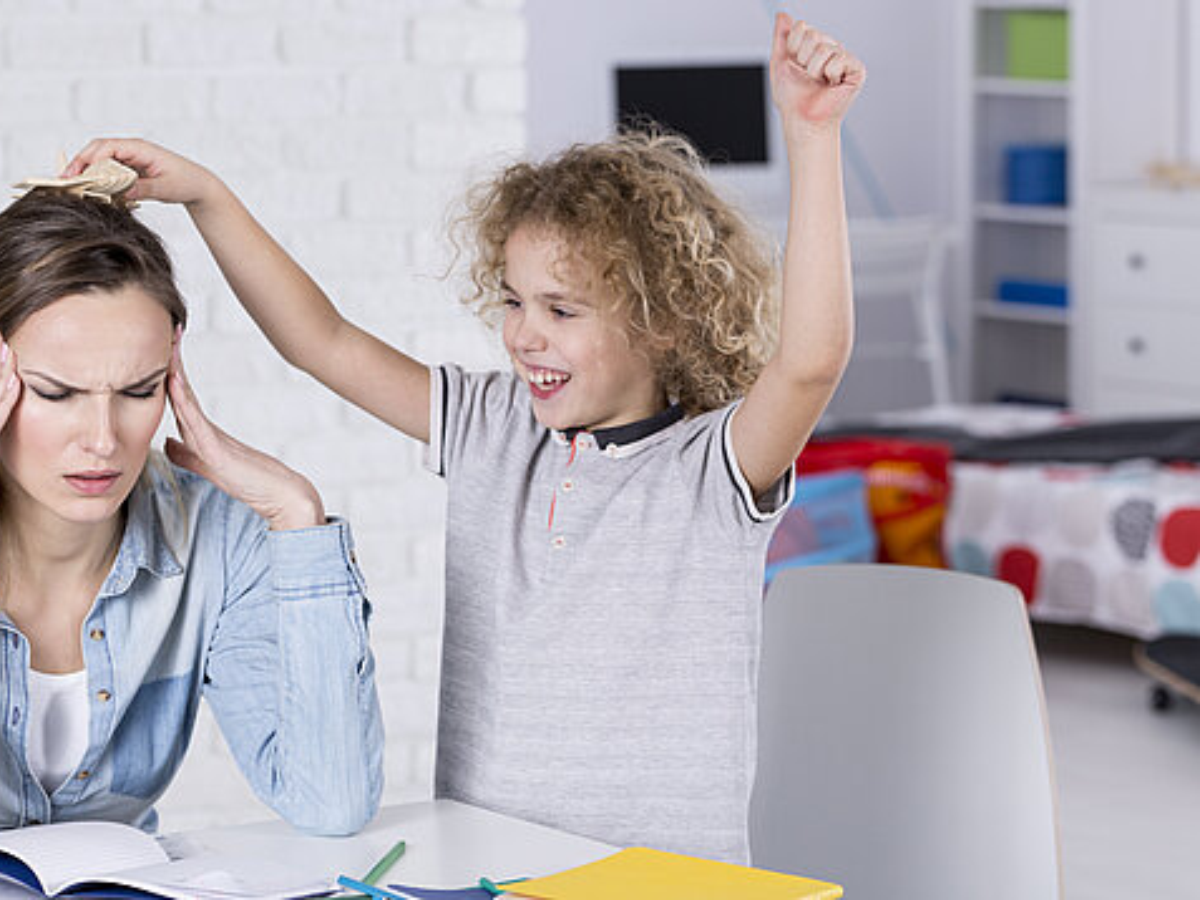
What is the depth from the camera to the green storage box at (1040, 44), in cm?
868.8
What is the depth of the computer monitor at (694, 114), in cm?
822.9
